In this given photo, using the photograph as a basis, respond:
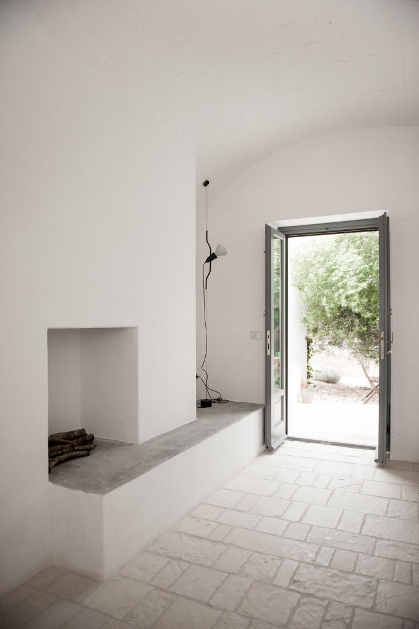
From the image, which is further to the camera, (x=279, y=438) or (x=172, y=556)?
(x=279, y=438)

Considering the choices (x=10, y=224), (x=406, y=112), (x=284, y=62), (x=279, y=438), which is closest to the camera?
(x=10, y=224)

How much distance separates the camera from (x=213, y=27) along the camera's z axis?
105 inches

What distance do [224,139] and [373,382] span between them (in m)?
5.20

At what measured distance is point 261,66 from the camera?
315cm

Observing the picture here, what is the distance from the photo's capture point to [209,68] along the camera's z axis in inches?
122

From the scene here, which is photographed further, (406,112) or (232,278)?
(232,278)

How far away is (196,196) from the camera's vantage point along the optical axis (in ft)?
15.7

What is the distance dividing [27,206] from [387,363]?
3344 mm

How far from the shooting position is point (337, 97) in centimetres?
371

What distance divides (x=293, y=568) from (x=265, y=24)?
3125 millimetres

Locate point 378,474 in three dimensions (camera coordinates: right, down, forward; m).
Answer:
(1.45, 1.37, 3.82)

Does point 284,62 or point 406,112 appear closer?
point 284,62

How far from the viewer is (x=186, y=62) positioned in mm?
2988

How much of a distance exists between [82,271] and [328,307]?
688cm

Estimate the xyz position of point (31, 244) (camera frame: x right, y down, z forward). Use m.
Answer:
(-0.93, -0.36, 2.32)

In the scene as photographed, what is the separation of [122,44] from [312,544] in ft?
10.5

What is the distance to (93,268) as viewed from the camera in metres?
2.76

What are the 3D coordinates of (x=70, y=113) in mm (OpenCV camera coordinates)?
(-807, -1167, 2588)

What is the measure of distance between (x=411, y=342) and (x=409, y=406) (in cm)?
61

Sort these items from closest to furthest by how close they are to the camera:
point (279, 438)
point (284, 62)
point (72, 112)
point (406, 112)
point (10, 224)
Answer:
point (10, 224), point (72, 112), point (284, 62), point (406, 112), point (279, 438)

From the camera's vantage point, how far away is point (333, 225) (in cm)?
469

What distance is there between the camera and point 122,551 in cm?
239
